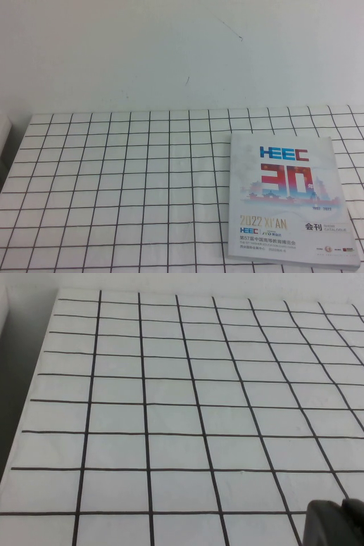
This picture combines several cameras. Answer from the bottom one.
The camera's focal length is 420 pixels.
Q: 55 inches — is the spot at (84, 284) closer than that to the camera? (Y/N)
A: Y
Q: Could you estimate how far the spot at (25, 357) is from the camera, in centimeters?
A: about 63.8 centimeters
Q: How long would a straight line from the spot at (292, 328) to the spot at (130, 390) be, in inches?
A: about 10.5 inches
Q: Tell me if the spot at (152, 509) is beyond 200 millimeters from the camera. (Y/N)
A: Y
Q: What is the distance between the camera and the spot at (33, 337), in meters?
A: about 0.620 meters
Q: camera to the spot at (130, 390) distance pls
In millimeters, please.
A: about 433 millimeters
